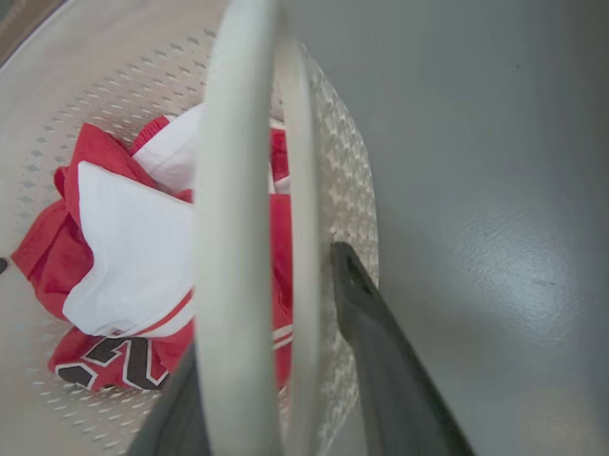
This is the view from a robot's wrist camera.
3D distance between the surface at (561, 259) and the surface at (538, 397) (m) ... 0.080
depth at the surface at (561, 259) (m) ... 0.176
sensor-to-surface at (25, 412) distance (m) ... 0.179
the surface at (25, 385) distance from the surface at (483, 227) (m) ... 0.313
